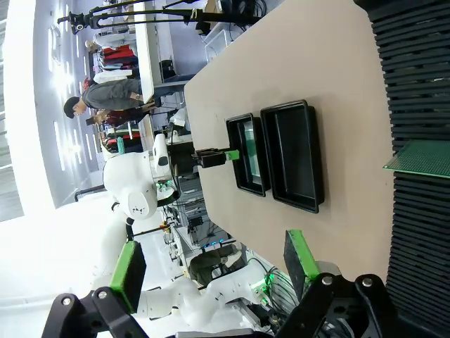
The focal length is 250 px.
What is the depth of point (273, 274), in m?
0.952
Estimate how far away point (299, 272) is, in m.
0.109
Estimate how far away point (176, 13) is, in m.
1.214
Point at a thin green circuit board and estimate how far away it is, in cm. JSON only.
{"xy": [422, 156], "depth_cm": 19.1}
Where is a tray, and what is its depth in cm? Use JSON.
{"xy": [290, 123], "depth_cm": 46.0}
